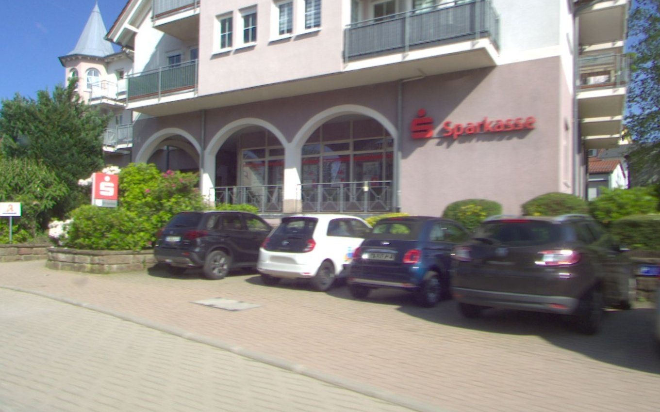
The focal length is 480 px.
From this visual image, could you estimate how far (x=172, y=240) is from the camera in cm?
1113

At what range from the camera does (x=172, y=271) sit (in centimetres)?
1178

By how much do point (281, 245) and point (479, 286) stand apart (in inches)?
193

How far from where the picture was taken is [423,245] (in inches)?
314

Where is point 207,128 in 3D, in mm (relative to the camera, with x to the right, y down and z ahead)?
(-4665, -2841, 18145)

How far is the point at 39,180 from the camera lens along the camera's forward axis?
17.2 metres

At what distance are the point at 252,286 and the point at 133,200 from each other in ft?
19.1

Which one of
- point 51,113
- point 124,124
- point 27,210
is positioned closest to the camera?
point 27,210

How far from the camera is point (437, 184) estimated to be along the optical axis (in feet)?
44.8

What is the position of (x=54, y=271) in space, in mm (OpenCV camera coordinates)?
(-7239, 1648, 12323)

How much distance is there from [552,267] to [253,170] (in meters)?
15.8

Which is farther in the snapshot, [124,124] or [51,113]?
[124,124]

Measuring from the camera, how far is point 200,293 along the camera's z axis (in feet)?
30.6

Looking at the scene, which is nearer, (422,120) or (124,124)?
(422,120)

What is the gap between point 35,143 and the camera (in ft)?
59.8

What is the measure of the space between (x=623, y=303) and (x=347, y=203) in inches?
412

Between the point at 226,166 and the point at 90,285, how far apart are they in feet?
52.1

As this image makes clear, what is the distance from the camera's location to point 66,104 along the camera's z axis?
19751mm

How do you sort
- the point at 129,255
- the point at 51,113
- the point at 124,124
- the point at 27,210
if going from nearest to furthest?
the point at 129,255
the point at 27,210
the point at 51,113
the point at 124,124

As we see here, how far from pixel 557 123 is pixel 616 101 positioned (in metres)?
5.72

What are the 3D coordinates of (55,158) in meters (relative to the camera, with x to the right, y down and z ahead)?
(-10.83, -1.80, 18.53)

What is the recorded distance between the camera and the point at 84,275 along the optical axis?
11.6 meters

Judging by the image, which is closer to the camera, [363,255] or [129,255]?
[363,255]
